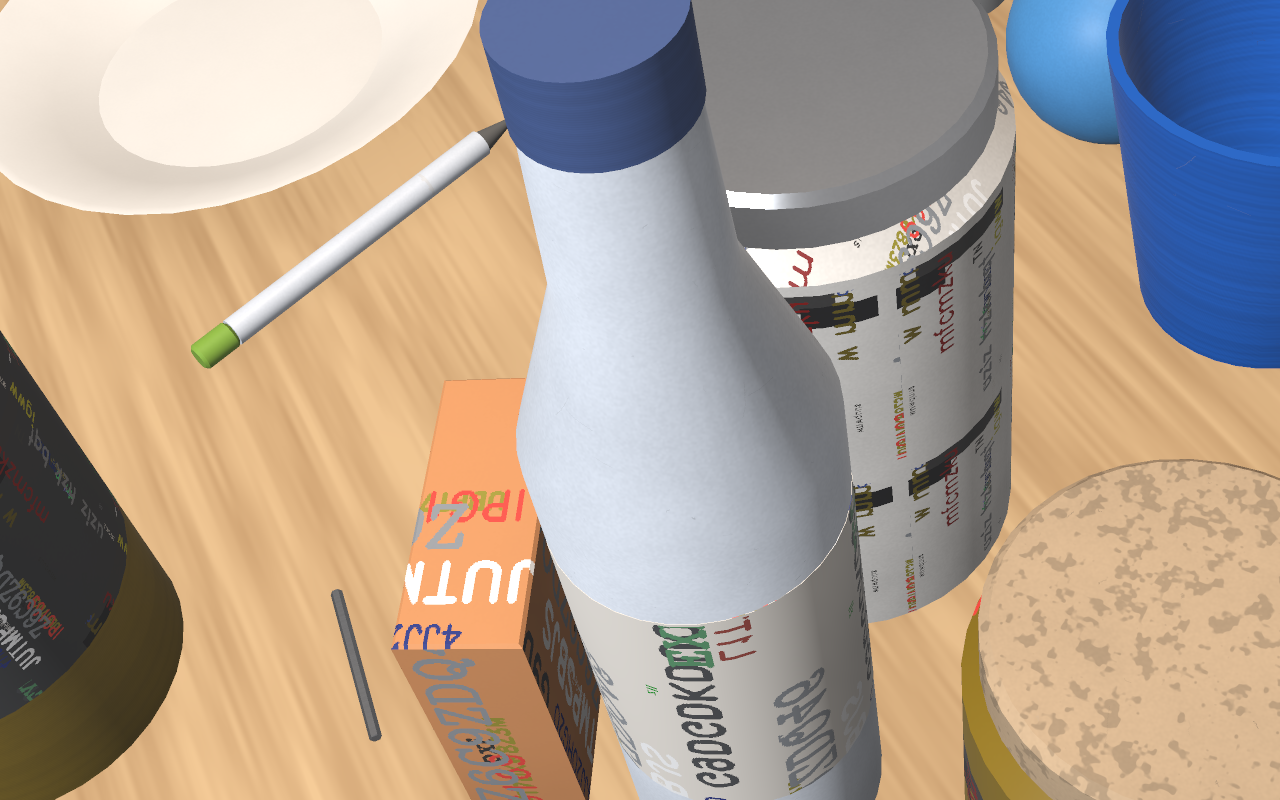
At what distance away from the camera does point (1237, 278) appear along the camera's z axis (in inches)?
17.13

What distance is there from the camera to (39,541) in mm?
397

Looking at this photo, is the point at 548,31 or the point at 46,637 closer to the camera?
the point at 548,31

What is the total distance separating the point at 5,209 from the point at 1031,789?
16.56 inches

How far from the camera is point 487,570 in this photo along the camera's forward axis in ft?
1.220

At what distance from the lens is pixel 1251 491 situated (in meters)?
0.334

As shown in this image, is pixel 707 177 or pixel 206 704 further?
pixel 206 704

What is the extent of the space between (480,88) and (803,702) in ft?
1.023

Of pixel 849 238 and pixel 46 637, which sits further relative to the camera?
pixel 46 637

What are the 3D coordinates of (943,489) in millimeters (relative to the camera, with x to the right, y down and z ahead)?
(70, 21, 398)

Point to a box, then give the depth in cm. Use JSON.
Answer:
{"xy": [493, 613], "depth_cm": 36.5}

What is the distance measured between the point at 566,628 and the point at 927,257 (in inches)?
4.99

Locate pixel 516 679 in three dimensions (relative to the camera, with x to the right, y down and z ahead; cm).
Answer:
(-2.7, 6.0, 37.0)

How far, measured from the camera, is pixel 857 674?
0.359 m

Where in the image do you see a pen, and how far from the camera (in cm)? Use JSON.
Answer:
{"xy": [344, 246], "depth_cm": 54.2}

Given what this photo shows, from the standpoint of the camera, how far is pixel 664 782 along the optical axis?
372mm

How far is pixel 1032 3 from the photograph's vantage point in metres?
0.497

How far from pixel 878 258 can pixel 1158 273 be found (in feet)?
0.517

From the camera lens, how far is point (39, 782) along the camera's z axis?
0.436 metres
